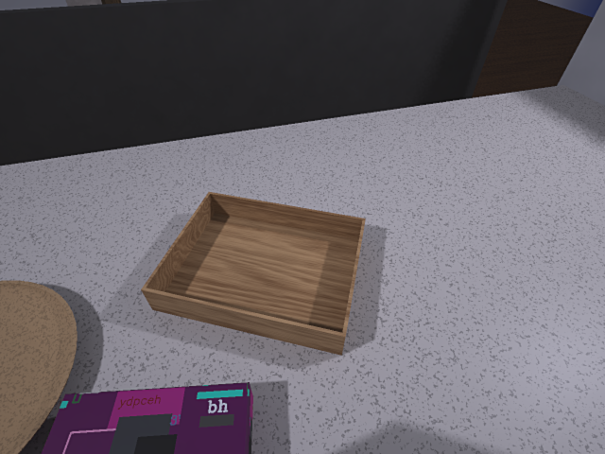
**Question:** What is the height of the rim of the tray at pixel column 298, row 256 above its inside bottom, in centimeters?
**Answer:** Approx. 3 cm.

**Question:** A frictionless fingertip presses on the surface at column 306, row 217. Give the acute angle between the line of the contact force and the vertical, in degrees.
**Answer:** Approx. 90°.

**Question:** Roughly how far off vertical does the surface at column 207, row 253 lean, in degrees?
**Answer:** Approx. 90°.

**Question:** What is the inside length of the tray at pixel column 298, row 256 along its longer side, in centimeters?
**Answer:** Approx. 17 cm.

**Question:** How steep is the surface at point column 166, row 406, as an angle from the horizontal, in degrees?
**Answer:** Approx. 0°.

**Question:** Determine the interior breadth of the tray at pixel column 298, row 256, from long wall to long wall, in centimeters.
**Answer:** Approx. 13 cm.

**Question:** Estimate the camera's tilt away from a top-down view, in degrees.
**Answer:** Approx. 45°.

